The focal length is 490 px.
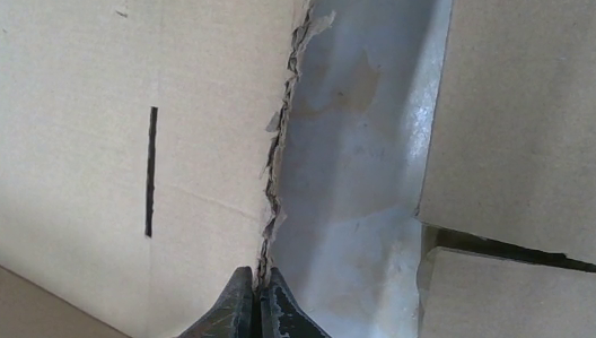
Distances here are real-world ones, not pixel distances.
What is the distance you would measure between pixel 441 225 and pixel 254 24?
10.1 cm

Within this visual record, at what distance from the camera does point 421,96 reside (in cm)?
16.6

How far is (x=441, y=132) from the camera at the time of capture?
13.0 centimetres

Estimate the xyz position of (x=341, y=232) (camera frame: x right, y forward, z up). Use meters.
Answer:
(0.016, 0.187, -0.024)

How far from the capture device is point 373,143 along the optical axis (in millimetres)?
175

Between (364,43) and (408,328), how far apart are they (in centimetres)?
10.5

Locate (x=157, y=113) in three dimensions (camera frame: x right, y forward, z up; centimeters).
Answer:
(-6.1, 21.2, 2.4)

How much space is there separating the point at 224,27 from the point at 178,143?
5.2 cm

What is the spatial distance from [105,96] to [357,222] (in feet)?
0.425

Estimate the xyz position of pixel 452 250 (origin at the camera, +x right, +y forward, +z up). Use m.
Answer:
(0.041, 0.133, -0.022)

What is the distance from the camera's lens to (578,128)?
4.53 inches

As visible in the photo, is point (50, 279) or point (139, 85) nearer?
point (139, 85)

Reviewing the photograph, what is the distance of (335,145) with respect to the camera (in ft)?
0.596

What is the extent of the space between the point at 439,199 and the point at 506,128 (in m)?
0.025

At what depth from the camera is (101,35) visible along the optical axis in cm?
21.8

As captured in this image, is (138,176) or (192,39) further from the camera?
(138,176)

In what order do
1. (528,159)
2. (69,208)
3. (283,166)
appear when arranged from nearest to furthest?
(528,159) → (283,166) → (69,208)

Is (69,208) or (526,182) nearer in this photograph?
(526,182)

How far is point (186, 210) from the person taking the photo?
0.707ft

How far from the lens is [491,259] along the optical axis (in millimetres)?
129

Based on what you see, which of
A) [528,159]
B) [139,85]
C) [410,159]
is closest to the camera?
[528,159]

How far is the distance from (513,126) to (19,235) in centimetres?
27.0

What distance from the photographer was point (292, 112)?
18.6cm
